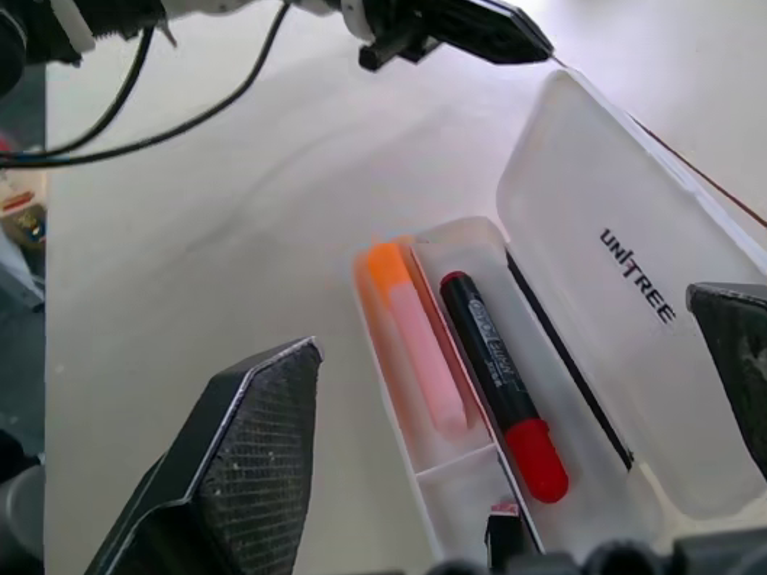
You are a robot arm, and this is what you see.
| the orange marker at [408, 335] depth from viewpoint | 0.264m |
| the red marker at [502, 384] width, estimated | 0.017m |
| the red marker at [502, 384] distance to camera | 0.248m |
